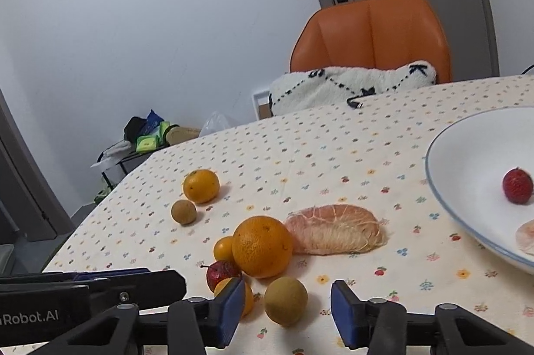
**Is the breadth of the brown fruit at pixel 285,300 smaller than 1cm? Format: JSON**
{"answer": false}

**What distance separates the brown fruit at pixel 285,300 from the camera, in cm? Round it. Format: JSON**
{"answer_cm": 17}

